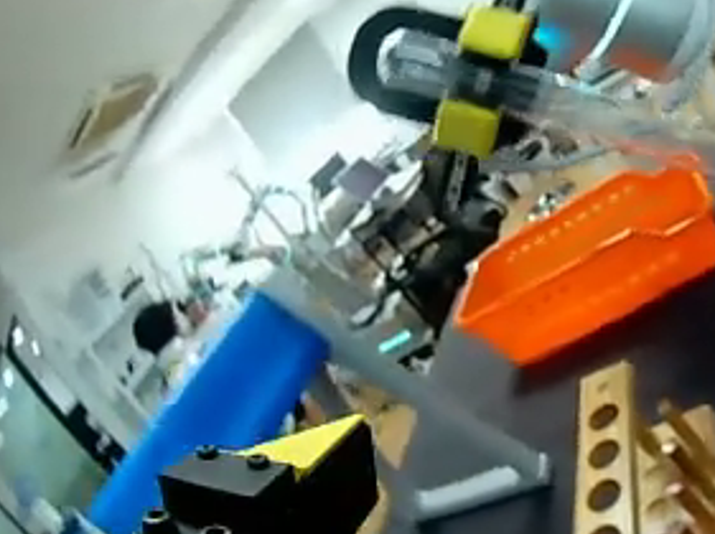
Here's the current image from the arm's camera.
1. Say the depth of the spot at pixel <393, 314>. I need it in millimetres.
2795 mm
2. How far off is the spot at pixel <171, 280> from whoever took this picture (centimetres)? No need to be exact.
511 cm
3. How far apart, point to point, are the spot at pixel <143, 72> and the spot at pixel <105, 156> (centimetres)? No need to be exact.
102 cm
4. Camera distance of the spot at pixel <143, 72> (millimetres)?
3830 mm
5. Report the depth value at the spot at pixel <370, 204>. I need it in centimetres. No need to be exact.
272 cm
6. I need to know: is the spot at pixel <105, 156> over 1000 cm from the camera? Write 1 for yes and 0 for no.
0
